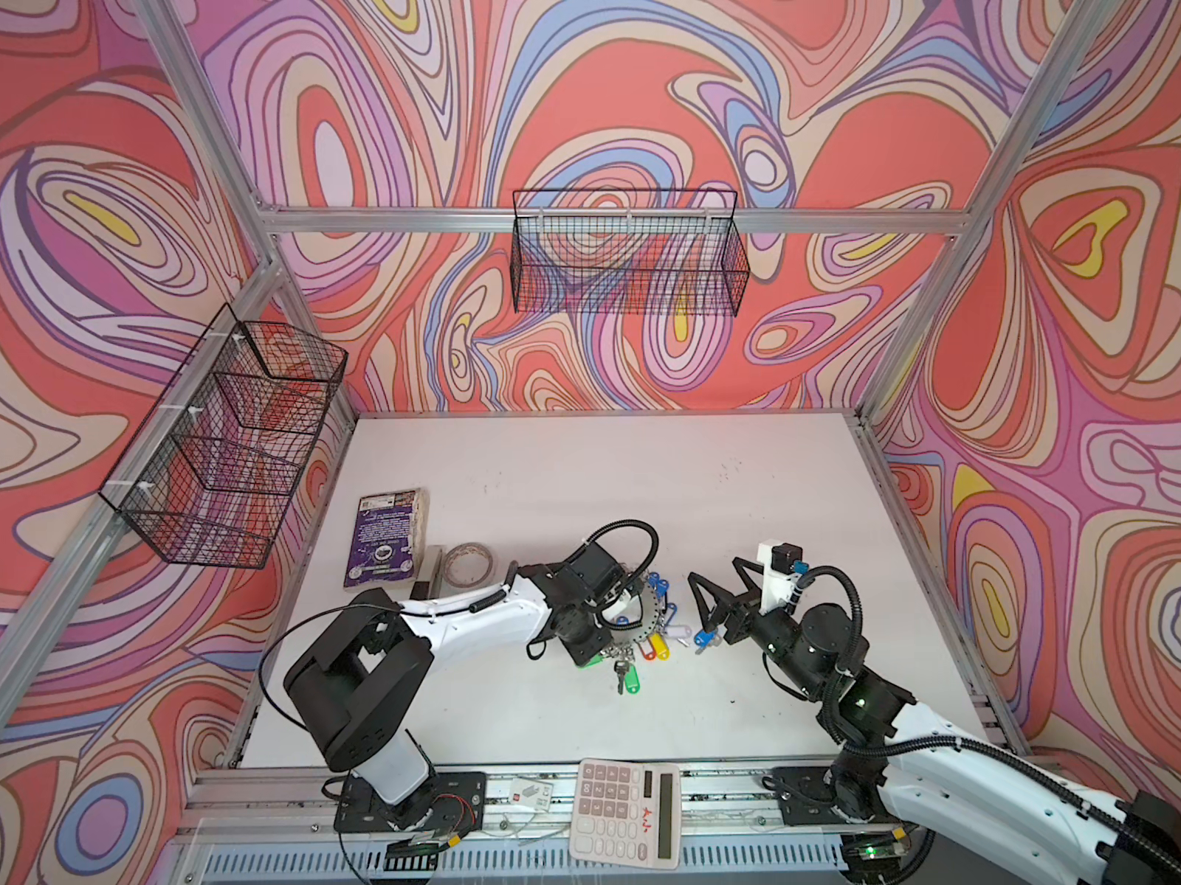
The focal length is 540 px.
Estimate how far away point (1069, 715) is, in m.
0.753
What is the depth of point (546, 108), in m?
0.824
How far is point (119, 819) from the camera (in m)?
0.642
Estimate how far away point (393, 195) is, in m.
0.909
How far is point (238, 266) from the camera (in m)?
0.888
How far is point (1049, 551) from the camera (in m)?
0.785
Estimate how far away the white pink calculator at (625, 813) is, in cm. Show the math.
Edges: (569, 810), (681, 816)
Physical span ≈ 15.0 cm
Span in pixels = sqrt((681 - 569)^2 + (816 - 810)^2) = 112 px
Distance from the camera = focal length * physical span / span in pixels = 540 * 15.0 / 112 = 72.3 cm
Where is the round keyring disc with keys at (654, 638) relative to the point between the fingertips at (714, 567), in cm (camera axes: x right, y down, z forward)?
-7.3, 13.9, 11.6
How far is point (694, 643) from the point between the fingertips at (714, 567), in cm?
18.9
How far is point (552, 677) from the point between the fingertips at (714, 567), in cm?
31.5
